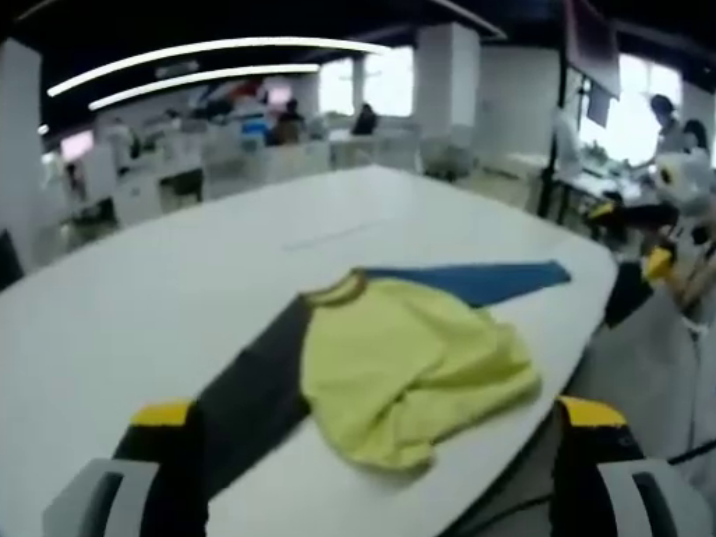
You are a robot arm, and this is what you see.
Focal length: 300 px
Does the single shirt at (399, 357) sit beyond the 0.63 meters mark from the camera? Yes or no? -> No
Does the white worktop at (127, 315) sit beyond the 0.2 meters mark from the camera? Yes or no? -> Yes
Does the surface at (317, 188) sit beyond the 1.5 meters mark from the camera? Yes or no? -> No
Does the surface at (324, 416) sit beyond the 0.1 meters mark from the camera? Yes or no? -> Yes
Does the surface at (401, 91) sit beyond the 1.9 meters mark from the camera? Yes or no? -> Yes
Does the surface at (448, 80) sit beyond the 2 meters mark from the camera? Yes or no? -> Yes
